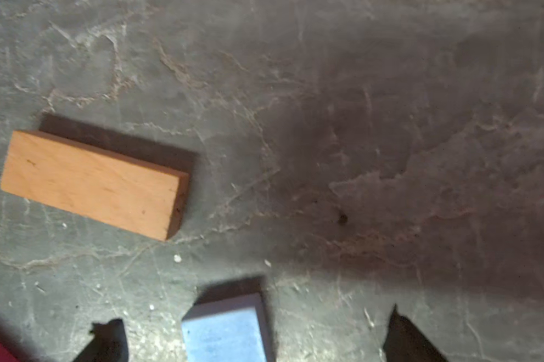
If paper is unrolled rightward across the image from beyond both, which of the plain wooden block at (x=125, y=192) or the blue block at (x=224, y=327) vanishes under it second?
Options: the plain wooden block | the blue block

the blue block

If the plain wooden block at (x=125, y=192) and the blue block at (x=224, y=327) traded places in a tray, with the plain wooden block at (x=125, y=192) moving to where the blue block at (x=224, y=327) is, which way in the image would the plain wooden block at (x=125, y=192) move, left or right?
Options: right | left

right

